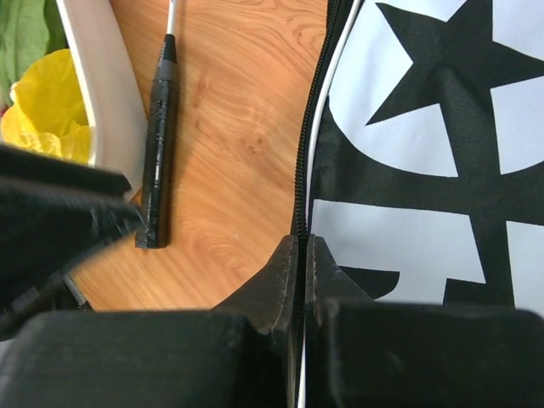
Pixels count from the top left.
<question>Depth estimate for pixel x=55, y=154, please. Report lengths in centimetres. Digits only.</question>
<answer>29.9</answer>
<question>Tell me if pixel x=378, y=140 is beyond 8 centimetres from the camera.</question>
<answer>yes</answer>
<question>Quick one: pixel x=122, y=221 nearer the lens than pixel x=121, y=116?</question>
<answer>yes</answer>
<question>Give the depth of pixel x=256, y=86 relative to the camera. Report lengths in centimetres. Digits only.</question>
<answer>31.8</answer>
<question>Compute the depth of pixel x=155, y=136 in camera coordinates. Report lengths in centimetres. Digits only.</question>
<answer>35.7</answer>
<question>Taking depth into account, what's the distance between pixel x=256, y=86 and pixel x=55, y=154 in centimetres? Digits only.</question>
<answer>16.9</answer>
